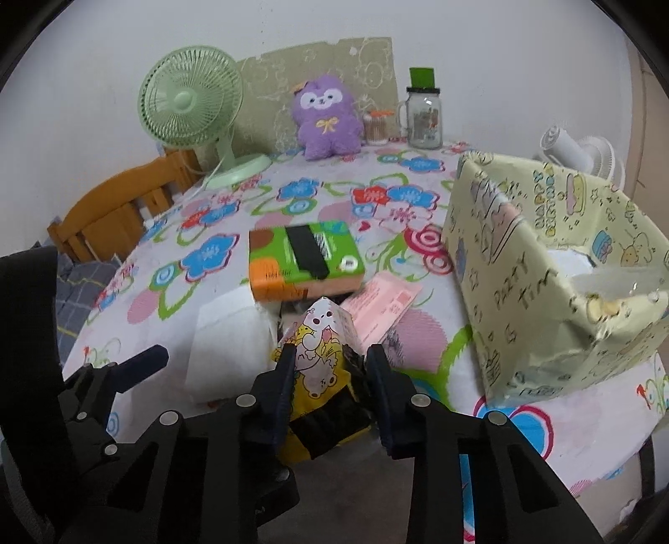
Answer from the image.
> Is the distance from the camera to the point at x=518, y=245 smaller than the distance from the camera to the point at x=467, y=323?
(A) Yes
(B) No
A
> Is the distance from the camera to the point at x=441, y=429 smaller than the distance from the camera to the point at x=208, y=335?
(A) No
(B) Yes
B
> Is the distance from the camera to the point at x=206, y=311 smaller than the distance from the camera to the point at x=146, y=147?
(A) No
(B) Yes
B
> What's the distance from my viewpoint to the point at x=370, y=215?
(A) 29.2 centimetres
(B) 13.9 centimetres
A
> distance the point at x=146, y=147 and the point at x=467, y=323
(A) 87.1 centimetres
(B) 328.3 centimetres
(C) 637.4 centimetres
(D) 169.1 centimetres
A
